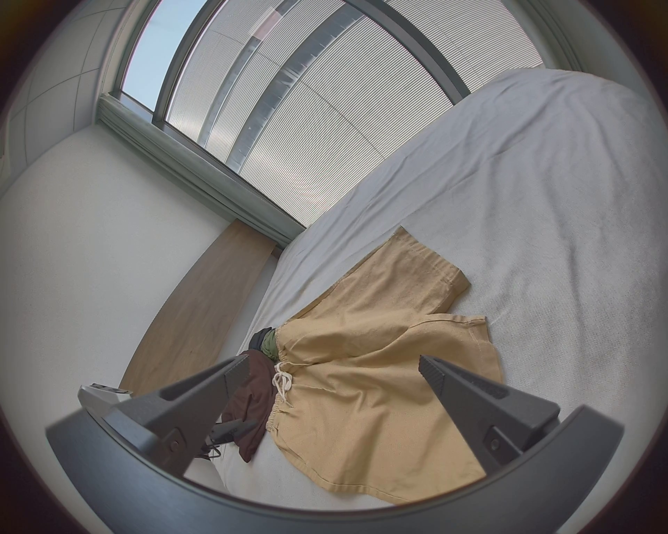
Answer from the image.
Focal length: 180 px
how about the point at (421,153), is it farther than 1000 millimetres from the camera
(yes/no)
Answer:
No.
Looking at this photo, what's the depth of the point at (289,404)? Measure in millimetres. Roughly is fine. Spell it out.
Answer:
Three hundred thirty-five millimetres.
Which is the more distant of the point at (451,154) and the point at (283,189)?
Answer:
The point at (283,189).
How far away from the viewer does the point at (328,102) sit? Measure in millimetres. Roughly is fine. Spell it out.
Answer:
Eight hundred twenty millimetres.
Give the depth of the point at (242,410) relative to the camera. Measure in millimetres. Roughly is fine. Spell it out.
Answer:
Four hundred five millimetres.
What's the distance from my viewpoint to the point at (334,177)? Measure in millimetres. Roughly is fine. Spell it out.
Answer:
One thousand one hundred thirty-seven millimetres.
